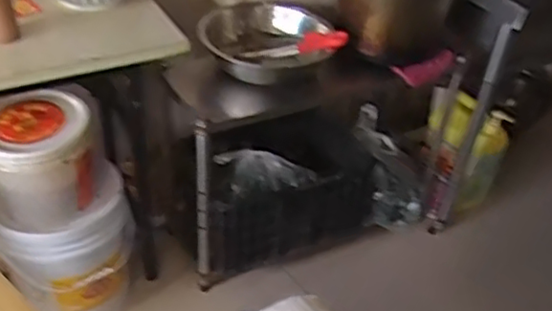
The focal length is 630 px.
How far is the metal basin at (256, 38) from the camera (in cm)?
162.1
